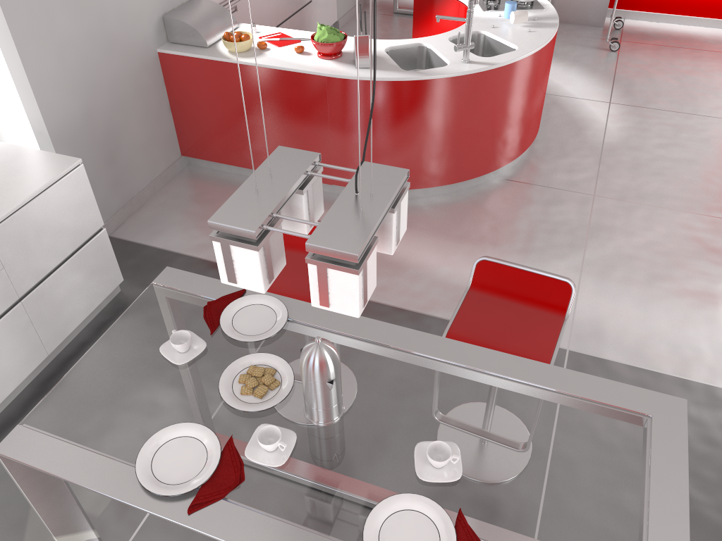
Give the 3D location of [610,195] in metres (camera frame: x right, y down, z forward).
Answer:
(1.70, -0.51, 4.27)

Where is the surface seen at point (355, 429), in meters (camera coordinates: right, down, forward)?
(-0.02, 0.43, 1.68)

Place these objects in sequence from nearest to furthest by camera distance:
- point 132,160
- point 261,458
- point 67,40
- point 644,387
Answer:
point 261,458
point 644,387
point 67,40
point 132,160

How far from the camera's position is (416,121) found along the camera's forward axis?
387 cm

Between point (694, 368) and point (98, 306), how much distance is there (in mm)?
3136

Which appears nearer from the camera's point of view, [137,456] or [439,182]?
[137,456]

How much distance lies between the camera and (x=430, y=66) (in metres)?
4.12

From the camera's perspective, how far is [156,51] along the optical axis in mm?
4078

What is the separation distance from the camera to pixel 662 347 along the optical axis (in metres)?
3.21

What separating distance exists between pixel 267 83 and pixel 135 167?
3.44 ft

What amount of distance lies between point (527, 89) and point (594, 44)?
9.05 feet

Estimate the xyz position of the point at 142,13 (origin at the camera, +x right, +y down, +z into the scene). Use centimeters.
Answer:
(-136, -160, 387)

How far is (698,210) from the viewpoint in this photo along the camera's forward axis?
412 centimetres

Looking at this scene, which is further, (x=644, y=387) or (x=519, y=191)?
(x=519, y=191)

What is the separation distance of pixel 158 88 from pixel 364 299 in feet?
11.6

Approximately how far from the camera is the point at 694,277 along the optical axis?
11.9 ft

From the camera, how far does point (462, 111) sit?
12.8ft

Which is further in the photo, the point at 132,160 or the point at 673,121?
the point at 673,121

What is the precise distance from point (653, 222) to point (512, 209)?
2.93 feet

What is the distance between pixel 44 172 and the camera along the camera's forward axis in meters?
2.93

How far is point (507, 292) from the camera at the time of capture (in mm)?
2429

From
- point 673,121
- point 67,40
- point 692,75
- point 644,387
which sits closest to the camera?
point 644,387

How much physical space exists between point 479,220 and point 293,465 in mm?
2778
